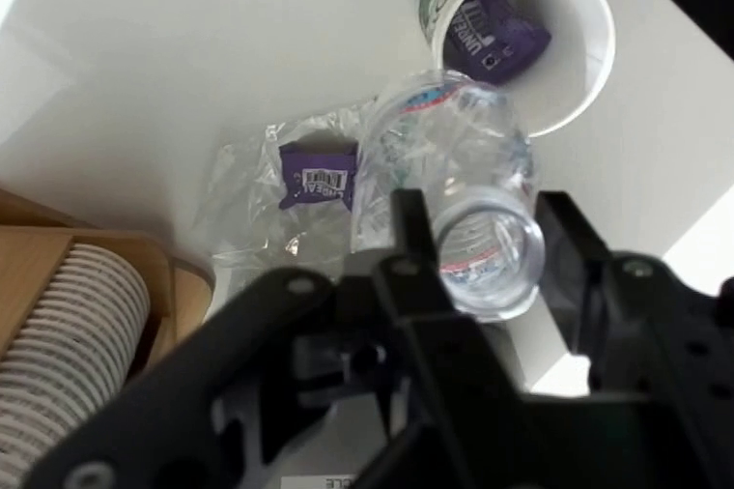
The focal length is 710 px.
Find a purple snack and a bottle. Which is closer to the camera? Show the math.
Purple snack: pixel (320, 171), depth ≈ 47.6 cm
Bottle: pixel (465, 139), depth ≈ 19.2 cm
Depths: 19.2 < 47.6
Closer: bottle
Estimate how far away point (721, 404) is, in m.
0.09
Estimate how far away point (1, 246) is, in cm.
46.0
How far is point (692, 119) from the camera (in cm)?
49.3
